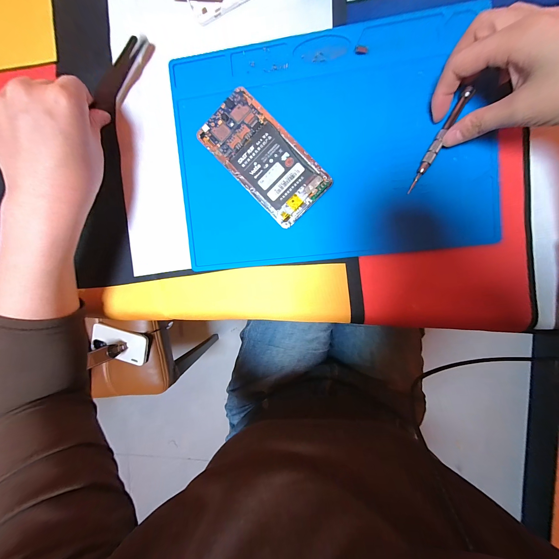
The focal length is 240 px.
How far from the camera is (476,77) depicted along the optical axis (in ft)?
0.731

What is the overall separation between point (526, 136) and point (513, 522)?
1.053 feet

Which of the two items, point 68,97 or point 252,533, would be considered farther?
point 68,97

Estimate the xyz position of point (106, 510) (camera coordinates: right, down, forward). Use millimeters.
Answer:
(-127, 170, 174)

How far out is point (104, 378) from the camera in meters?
0.628

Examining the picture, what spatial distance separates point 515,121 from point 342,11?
200 millimetres

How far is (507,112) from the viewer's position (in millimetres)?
179

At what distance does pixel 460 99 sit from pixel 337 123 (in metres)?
0.115

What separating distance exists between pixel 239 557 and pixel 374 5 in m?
0.468

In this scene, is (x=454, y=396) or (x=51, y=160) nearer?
(x=51, y=160)

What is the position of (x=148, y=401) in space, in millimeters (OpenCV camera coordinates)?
(-638, 592, 1149)

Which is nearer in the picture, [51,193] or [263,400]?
[51,193]

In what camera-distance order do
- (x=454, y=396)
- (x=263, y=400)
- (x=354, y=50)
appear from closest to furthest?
(x=354, y=50) → (x=263, y=400) → (x=454, y=396)

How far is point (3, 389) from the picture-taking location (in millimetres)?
217

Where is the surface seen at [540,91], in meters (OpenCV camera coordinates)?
(0.178, -0.128, 0.161)

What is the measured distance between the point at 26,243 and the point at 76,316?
9.7cm

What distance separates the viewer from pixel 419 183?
238mm

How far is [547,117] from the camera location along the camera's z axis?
16.4 centimetres

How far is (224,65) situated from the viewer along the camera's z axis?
252mm

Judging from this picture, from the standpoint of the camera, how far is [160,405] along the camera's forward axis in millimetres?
1150

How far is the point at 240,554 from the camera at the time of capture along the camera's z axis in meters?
0.143

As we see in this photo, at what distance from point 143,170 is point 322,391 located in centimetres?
39.7

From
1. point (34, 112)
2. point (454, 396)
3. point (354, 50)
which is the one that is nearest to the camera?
point (34, 112)
